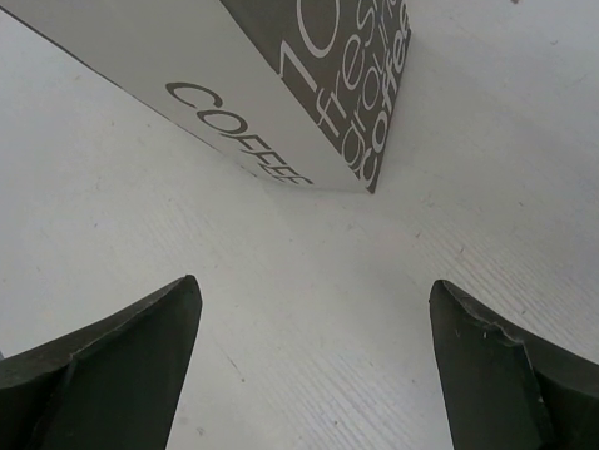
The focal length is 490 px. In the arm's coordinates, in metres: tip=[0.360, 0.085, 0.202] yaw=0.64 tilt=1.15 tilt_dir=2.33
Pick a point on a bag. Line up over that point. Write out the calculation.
Bag: pixel (261, 38)
Where the gripper would land: (397, 327)
Gap right in the image ≈ -0.021 m
Gap up in the image ≈ 0.091 m
Image right, in the arm's axes = (cos(yaw), sin(yaw)) = (cos(0.64), sin(0.64)) = (0.802, 0.597)
Image up, in the arm's axes = (-sin(yaw), cos(yaw)) = (-0.597, 0.802)
Move = gap right · image right + gap up · image up = -0.021 · (0.802, 0.597) + 0.091 · (-0.597, 0.802) = (-0.071, 0.060) m
Goal = tip + move = (0.360, 0.085) + (-0.071, 0.060) = (0.289, 0.145) m
Length of the move = √((-0.071)² + 0.060²) = 0.093 m
Lined up before moving (within 0.02 m)? 0.093 ≥ 0.02, so no
